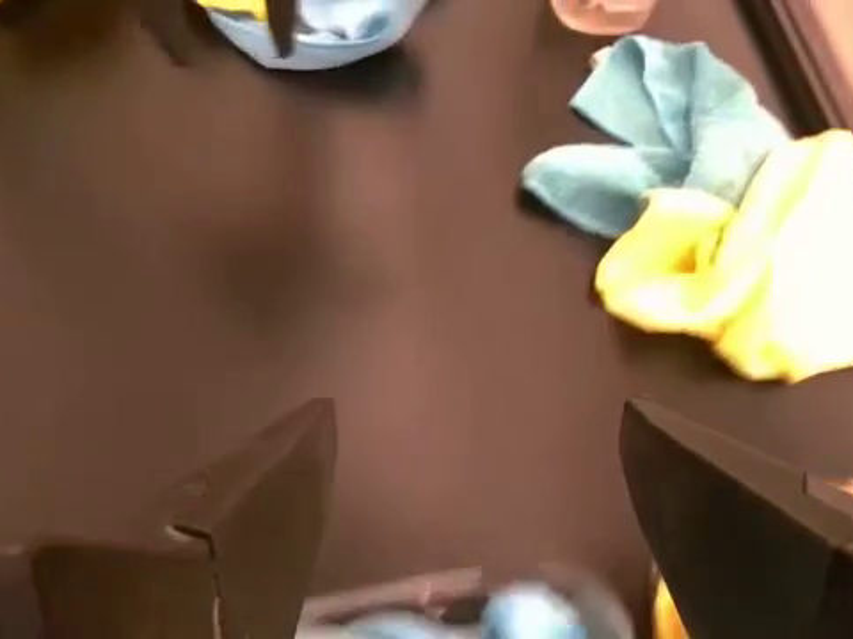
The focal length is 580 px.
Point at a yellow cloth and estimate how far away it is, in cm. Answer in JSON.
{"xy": [777, 277], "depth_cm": 31.6}
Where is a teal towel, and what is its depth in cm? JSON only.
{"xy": [663, 96], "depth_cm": 41.1}
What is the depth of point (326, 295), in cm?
34.4
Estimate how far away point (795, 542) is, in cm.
6.3
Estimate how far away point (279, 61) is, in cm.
38.3
